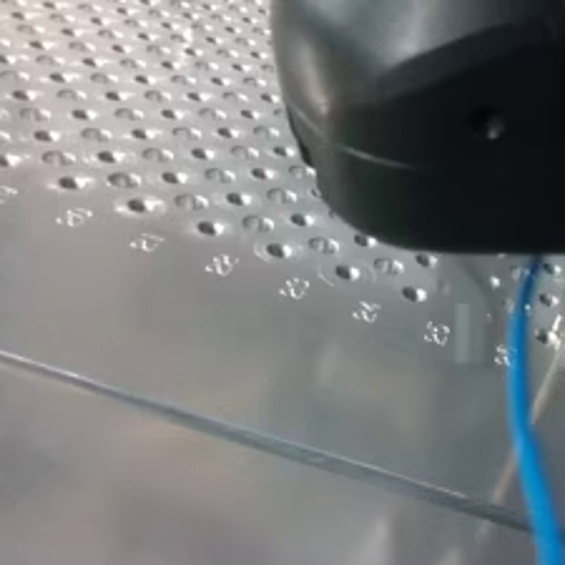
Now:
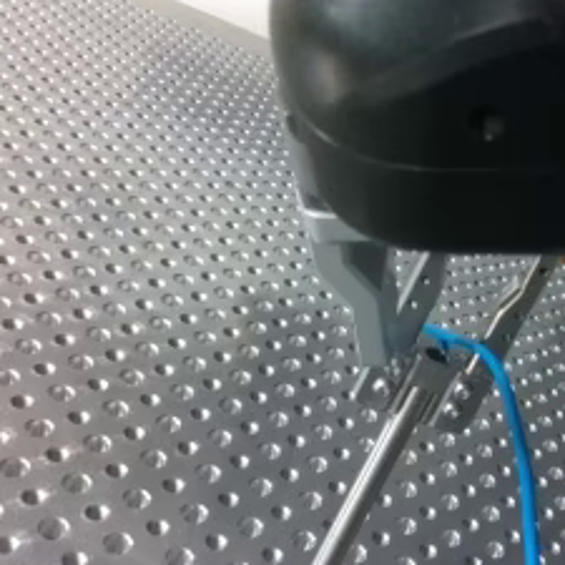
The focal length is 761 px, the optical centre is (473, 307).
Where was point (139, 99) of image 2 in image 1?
out of view
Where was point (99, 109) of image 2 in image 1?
out of view
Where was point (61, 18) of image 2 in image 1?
out of view
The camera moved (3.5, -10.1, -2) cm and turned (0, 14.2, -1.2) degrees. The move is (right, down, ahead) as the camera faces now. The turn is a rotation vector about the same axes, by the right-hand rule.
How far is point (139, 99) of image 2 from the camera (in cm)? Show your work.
Match in image 1: out of view, so can't triangulate
Estimated depth ≈ 52.4 cm
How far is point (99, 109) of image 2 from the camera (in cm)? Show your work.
Match in image 1: out of view, so can't triangulate
Estimated depth ≈ 48.7 cm
